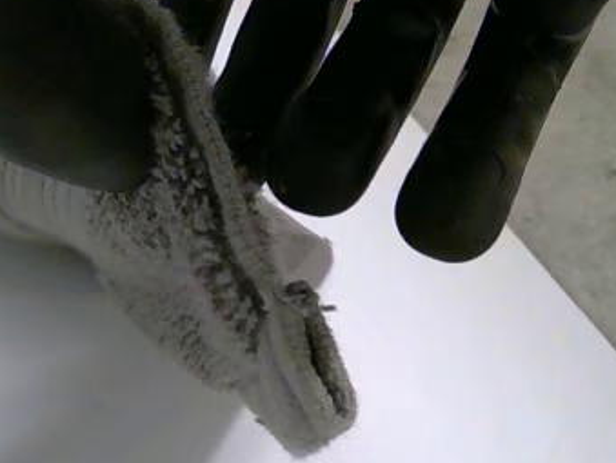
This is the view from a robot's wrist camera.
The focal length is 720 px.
The camera's distance to the surface at (546,285) comes out to 71.4 cm.
The surface at (562,380) appears at a camera distance of 60.7 cm.
Comparing the surface at (547,453) and the surface at (576,118), the smaller distance from the camera belongs to the surface at (547,453).
From where the picture was taken, the surface at (578,434) is about 56.4 cm away.
